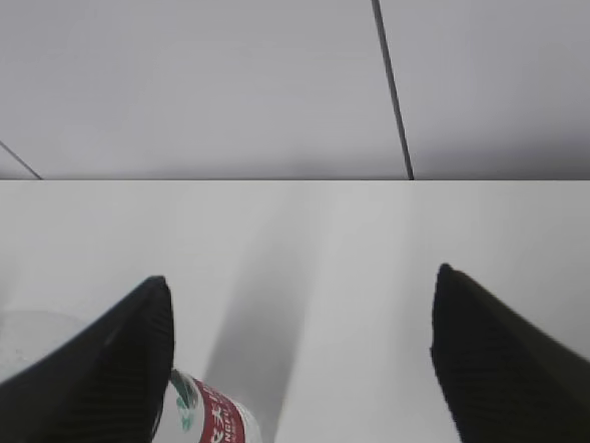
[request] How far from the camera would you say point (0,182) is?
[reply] Somewhere near 22.3 inches.
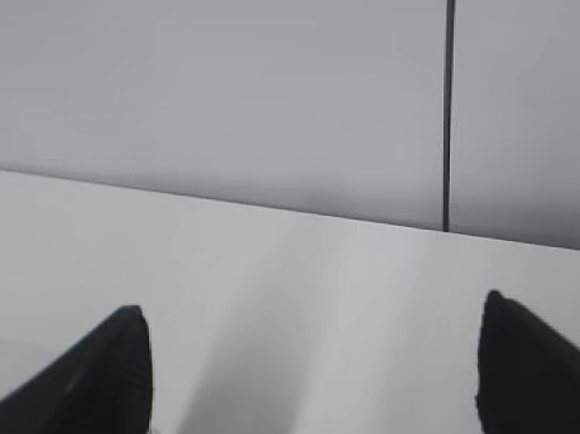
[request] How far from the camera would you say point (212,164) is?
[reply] Somewhere near 18.1 inches.
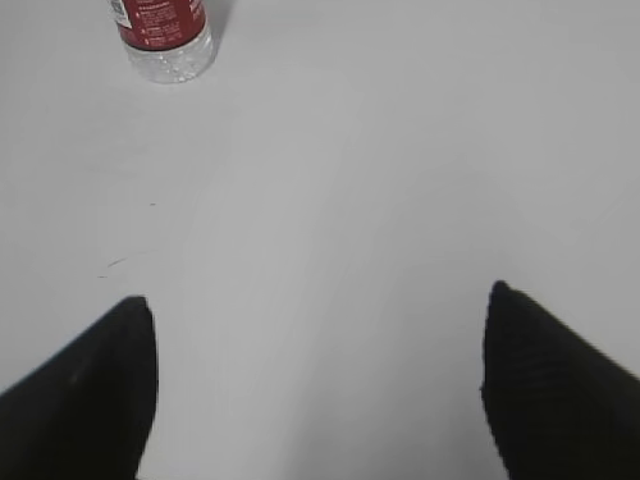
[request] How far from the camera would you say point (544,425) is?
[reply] Somewhere near 3.7 inches.
